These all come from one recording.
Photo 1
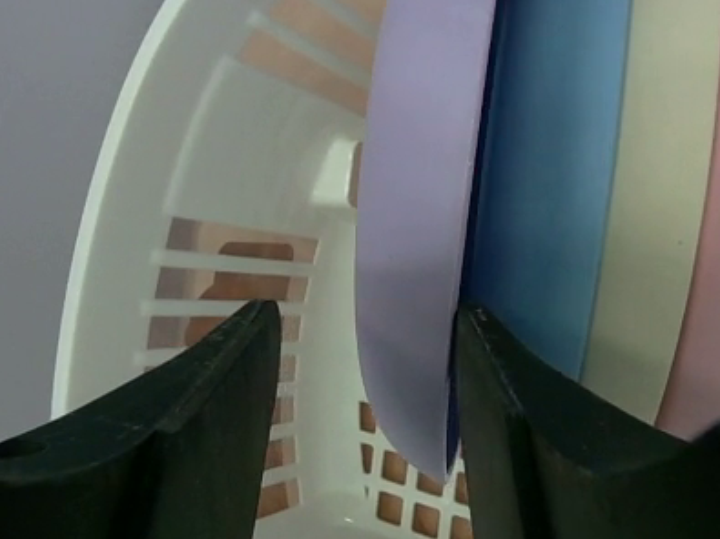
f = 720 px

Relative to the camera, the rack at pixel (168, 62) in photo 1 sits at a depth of 10.8 inches.
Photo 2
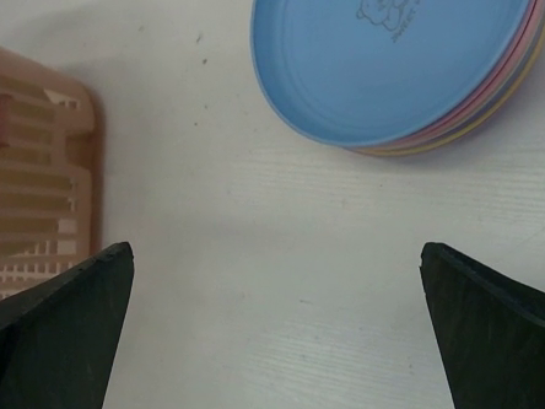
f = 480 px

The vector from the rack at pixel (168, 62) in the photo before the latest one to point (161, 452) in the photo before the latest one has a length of 9.0 inches.
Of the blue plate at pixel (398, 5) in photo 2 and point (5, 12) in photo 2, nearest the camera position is the blue plate at pixel (398, 5) in photo 2.
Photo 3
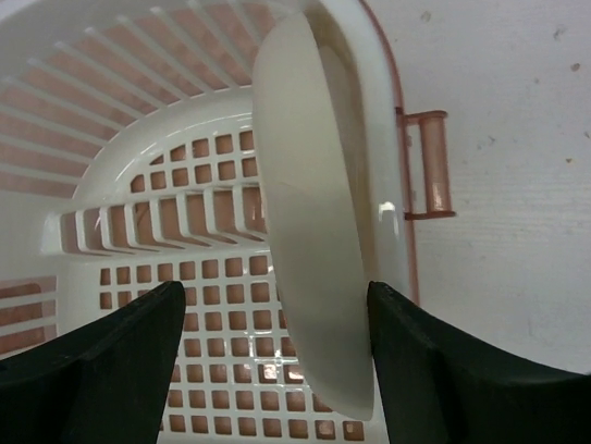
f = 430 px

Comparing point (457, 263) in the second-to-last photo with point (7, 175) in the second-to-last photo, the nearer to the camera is point (457, 263) in the second-to-last photo.
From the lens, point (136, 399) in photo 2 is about 19.3 inches away.
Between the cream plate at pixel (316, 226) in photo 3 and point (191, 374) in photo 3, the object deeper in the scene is point (191, 374) in photo 3.
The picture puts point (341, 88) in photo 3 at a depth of 6.6 inches.
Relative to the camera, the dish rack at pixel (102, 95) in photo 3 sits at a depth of 11.7 inches.
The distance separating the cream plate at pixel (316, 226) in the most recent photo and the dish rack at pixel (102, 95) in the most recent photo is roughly 9.0 inches.
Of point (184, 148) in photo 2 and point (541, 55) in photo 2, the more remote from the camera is point (184, 148) in photo 2.
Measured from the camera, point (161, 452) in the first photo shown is 3.0 inches away.
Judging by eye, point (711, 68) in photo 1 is 5.3 inches from the camera.
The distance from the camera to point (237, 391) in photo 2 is 16.9 inches.
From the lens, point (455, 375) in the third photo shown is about 2.7 inches away.
